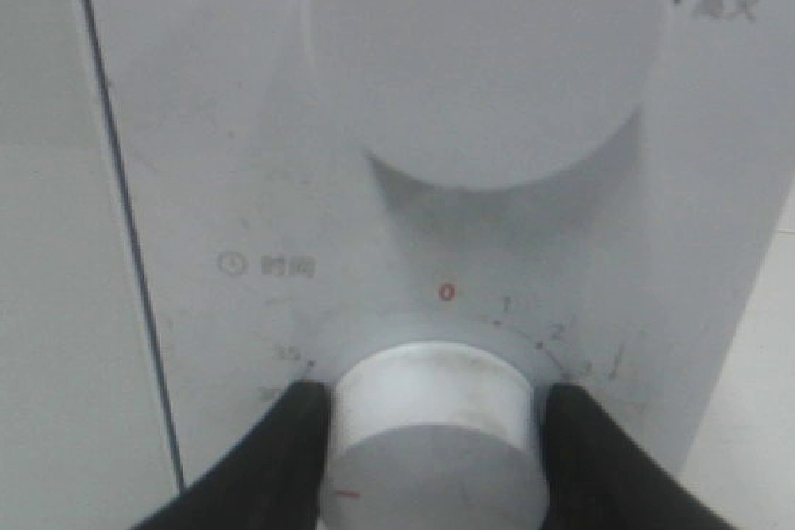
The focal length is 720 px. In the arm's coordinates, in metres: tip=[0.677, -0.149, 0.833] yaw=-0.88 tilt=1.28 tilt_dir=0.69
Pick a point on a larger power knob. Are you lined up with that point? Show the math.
Larger power knob: pixel (477, 46)
Going straight down, the gripper lands at: (435, 435)
Error right in the picture ~ 0.003 m
Error up in the picture ~ -0.007 m, ignoring height (the point only appears above the landing spot because of the viewpoint)
Picture right, in the arm's axes = (cos(yaw), sin(yaw)) = (cos(-0.88), sin(-0.88)) = (0.637, -0.771)
Picture up, in the arm's axes = (-sin(yaw), cos(yaw)) = (0.771, 0.637)
Move = error right * picture right + error up * picture up = 0.003 * (0.637, -0.771) + (-0.007) * (0.771, 0.637) = (-0.003, -0.007) m
Goal = tip + move = (0.677, -0.149) + (-0.003, -0.007) = (0.674, -0.156) m
Length of the move = sqrt((-0.003)**2 + (-0.007)**2) = 0.008 m
Lined up (within 0.02 m)? 0.008 < 0.02, so yes
